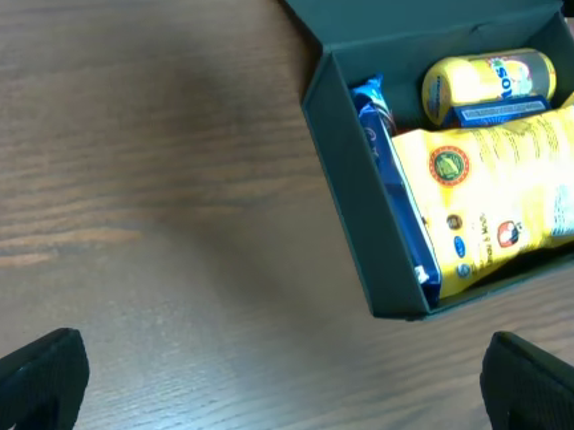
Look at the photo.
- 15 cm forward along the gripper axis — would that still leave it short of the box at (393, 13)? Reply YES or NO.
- YES.
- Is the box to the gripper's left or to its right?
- Right.
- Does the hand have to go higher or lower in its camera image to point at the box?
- Up.
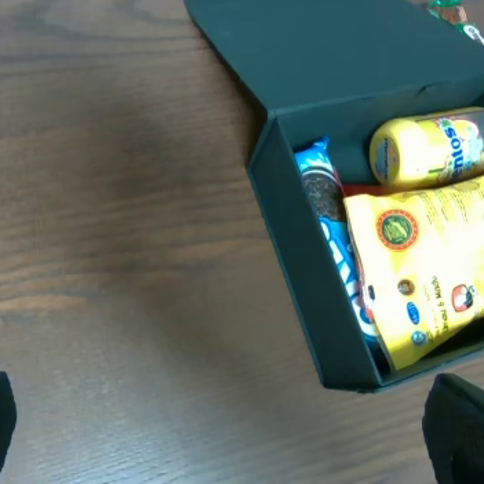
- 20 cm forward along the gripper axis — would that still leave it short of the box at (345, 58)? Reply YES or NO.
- YES.
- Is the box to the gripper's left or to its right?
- Right.
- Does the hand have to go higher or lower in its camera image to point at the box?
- Up.
